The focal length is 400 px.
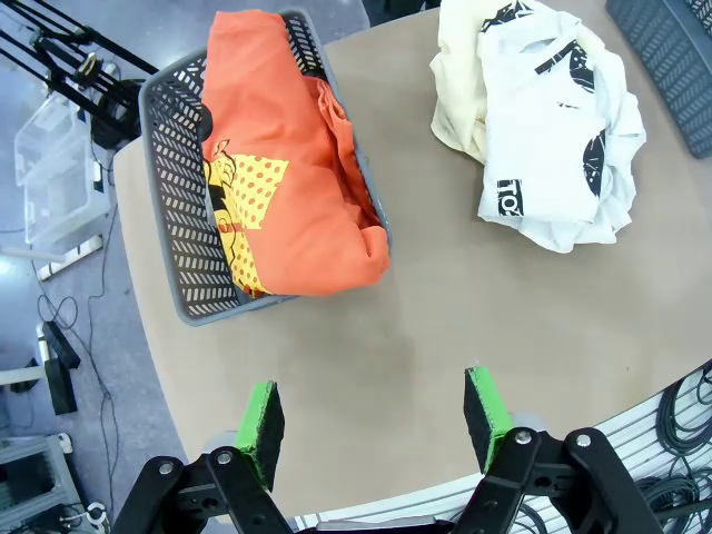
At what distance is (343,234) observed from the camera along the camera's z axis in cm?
30.1

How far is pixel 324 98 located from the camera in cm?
37.6

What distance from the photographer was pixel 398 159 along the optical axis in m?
0.475

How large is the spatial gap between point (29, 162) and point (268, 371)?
2.149m

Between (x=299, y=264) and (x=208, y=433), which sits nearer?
(x=299, y=264)

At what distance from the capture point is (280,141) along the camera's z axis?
379mm

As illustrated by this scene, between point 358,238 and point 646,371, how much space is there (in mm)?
410

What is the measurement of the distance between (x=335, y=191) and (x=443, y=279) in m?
0.175

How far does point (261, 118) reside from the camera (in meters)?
0.388

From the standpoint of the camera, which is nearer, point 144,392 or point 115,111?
point 144,392

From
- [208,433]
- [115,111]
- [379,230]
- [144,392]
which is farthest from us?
[115,111]

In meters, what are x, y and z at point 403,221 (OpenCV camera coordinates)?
(0.058, -0.054, 0.469)

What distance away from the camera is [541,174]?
1.237 ft

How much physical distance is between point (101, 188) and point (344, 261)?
5.593ft

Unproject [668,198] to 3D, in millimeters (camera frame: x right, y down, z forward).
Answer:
(413, -91, 408)

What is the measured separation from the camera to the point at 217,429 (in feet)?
1.618

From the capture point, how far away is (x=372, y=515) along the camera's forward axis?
57.3 centimetres
